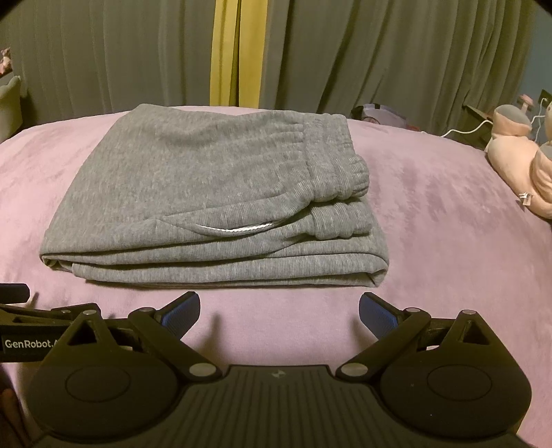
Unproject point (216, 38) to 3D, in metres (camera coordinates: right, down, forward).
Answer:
(-0.286, -0.891, 0.869)

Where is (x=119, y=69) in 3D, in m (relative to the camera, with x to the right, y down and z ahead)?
(-0.814, -0.852, 0.901)

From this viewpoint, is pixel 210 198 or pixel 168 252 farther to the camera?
pixel 210 198

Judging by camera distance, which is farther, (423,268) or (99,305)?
(423,268)

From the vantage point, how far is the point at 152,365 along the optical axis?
0.178 feet

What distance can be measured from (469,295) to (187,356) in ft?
0.948

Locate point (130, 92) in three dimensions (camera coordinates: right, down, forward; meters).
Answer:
(-0.783, -0.752, 1.014)

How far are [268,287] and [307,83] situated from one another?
1166 mm

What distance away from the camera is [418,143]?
0.449 metres

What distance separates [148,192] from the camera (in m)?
0.240

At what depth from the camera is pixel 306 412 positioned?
0.144 feet

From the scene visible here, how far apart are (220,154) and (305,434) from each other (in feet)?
0.932

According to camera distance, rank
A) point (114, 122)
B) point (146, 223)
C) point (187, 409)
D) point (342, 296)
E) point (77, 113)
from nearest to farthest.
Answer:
point (187, 409)
point (146, 223)
point (342, 296)
point (114, 122)
point (77, 113)

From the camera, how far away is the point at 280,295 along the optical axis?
8.52 inches

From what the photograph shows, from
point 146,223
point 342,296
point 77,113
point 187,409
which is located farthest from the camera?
point 77,113

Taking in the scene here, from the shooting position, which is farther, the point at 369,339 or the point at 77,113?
the point at 77,113

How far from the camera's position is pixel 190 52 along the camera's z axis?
0.916 meters

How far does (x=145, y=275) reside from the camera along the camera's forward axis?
19.9cm

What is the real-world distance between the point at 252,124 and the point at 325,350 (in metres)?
0.257

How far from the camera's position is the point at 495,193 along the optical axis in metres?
0.367

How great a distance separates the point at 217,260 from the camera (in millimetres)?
201

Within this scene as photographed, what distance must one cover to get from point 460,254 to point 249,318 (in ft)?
0.854

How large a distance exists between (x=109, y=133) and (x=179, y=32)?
3.231 ft
